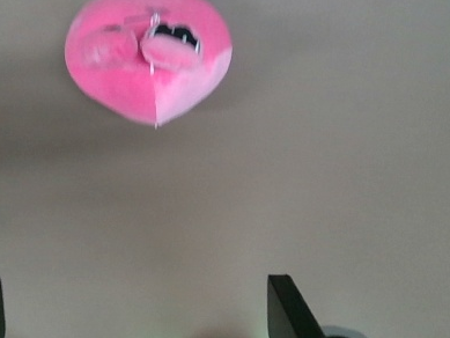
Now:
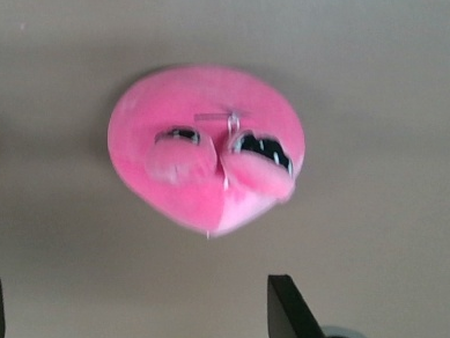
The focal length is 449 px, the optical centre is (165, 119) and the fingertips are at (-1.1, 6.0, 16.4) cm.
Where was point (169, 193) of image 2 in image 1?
[105, 82]
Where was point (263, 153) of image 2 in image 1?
[172, 35]
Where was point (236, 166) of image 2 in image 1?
[150, 46]
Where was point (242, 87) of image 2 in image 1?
out of view
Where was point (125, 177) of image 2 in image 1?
[80, 84]
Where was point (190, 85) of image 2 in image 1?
out of view
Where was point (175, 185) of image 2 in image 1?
[101, 66]
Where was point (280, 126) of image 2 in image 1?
[200, 22]
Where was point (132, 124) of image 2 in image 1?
[78, 35]
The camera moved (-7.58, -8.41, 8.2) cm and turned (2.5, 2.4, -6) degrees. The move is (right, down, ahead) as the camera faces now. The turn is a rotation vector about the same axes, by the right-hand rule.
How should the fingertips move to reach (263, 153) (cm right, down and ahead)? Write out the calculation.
In image 1: (172, 35)
Lens distortion: small
Corrected for the turn = (172, 35) rotated by (-2.5, -2.4, 6) degrees = (161, 55)
Parallax in x = 161 - 263 = -102 px
Pixels from centre = 161 - 165 = -4 px
Depth = (focal length * move right - pixels from centre * move ahead) / parallax = (449 * (-7.58) - (-4) * 8.2) / (-102) = (-3403.42 - (-32.8)) / (-102) = -3370.62 / (-102) = 33.0 cm
Right of the camera = (x - centre x) * depth / focal length = (263 - 165) * 33.0 / 449 = 7.2 cm
Down from the camera = (y - centre y) * depth / focal length = (153 - 119) * 33.0 / 449 = 2.5 cm
Offset = (right, down, depth) - fingertips = (7.2, 2.5, 33.0) - (-1.1, 6.0, 16.4) = (8.3, -3.5, 16.6) cm
Between the fingers? no
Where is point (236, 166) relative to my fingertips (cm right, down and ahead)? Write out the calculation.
In image 1: (150, 46)
Lens distortion: small
Corrected for the turn = (150, 46) rotated by (-2.5, -2.4, 6) degrees = (138, 64)
Parallax in y = 64 - 166 = -102 px
Pixels from centre = 64 - 119 = -55 px
Depth = (focal length * move down - pixels from centre * move ahead) / parallax = (449 * (-8.41) - (-55) * 8.2) / (-102) = (-3776.09 - (-451)) / (-102) = -3325.09 / (-102) = 32.6 cm
Right of the camera = (x - centre x) * depth / focal length = (236 - 165) * 32.6 / 449 = 5.2 cm
Down from the camera = (y - centre y) * depth / focal length = (166 - 119) * 32.6 / 449 = 3.4 cm
Offset = (right, down, depth) - fingertips = (5.2, 3.4, 32.6) - (-1.1, 6.0, 16.4) = (6.3, -2.6, 16.2) cm
Between the fingers? no
